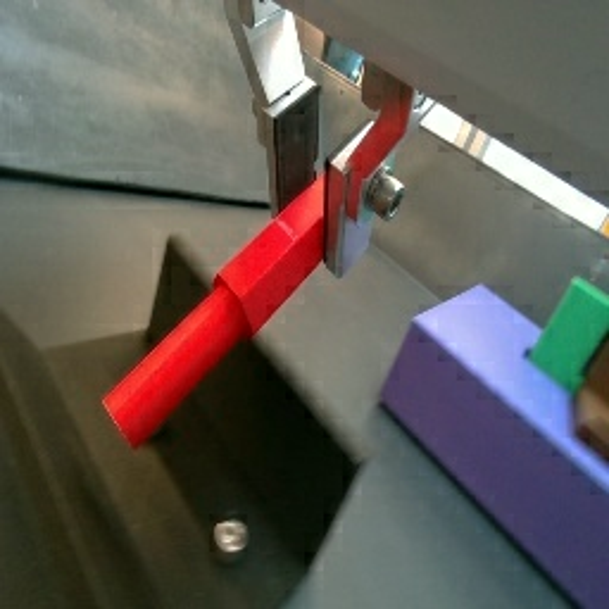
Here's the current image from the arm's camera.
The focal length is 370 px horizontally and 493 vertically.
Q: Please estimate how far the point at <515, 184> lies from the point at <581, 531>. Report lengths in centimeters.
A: ~37.6 cm
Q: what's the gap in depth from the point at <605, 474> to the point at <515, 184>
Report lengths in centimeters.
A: ~28.5 cm
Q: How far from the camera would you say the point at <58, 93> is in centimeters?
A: ~27.7 cm
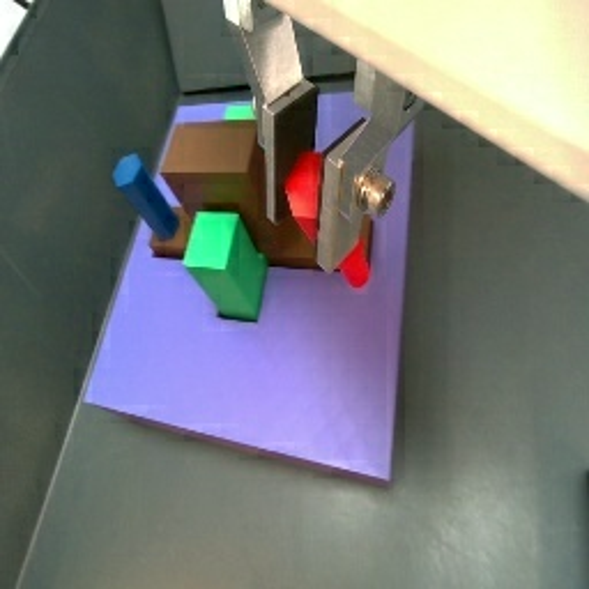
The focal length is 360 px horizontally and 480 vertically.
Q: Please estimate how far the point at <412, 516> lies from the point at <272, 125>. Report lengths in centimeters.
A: ~21.3 cm
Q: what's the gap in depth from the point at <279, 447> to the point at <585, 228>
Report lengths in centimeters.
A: ~4.7 cm
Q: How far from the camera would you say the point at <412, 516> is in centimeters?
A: ~24.1 cm
